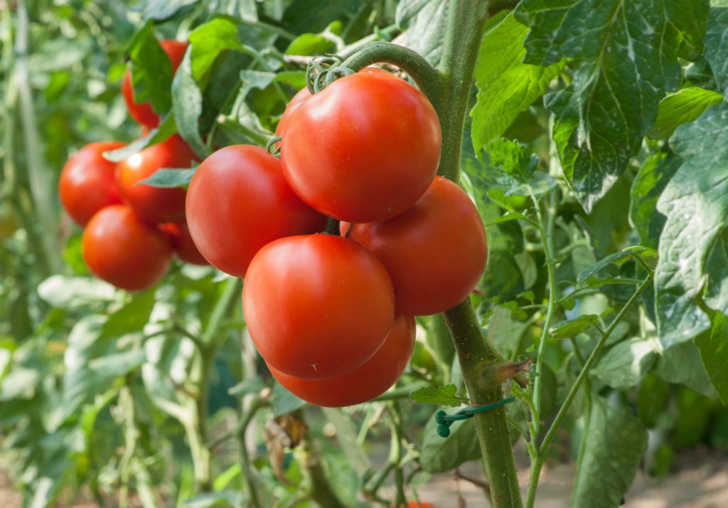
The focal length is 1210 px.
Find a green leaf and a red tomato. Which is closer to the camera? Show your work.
Green leaf: pixel (505, 81), depth ≈ 62.8 cm
Red tomato: pixel (362, 146), depth ≈ 52.1 cm
Compare the depths: 52.1 < 62.8
Answer: red tomato
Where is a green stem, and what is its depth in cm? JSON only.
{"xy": [574, 392], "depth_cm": 57.6}
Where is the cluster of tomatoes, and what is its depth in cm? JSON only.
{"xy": [355, 258], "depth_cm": 53.0}
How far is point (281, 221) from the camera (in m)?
0.559
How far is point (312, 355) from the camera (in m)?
0.531
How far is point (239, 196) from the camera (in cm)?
55.4
